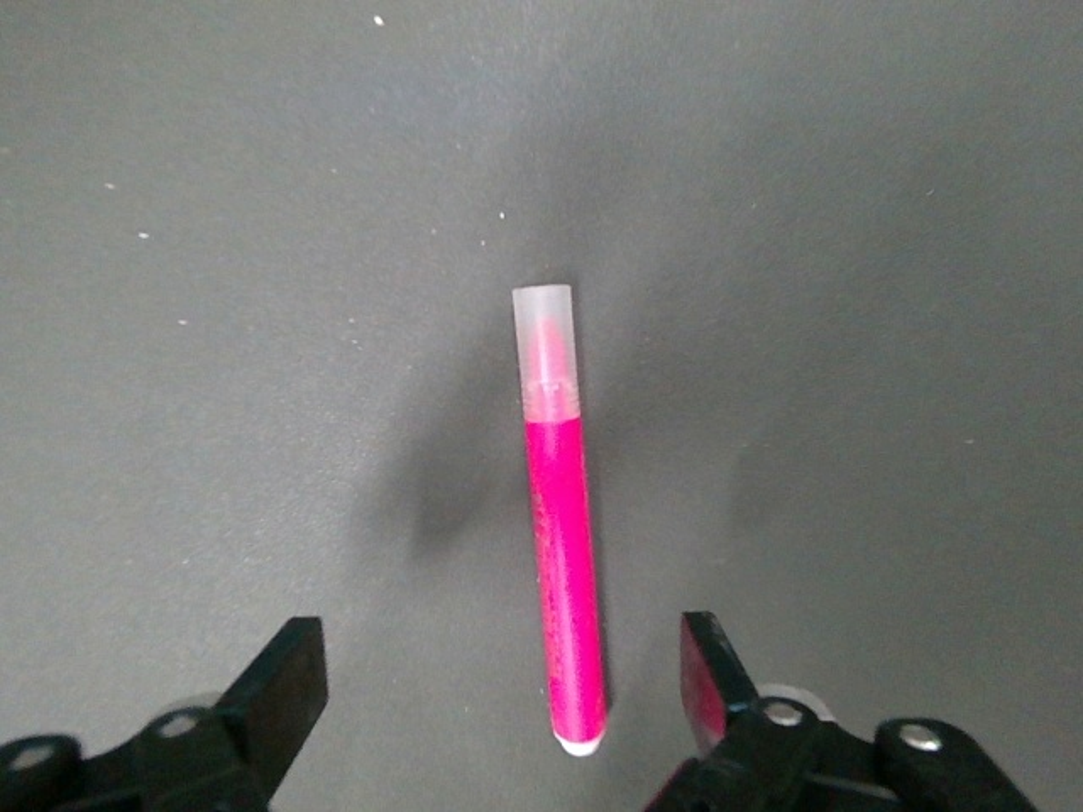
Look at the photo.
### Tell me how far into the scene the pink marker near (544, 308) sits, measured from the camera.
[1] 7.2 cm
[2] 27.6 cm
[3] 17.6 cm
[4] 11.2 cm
3

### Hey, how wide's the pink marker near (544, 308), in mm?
15 mm

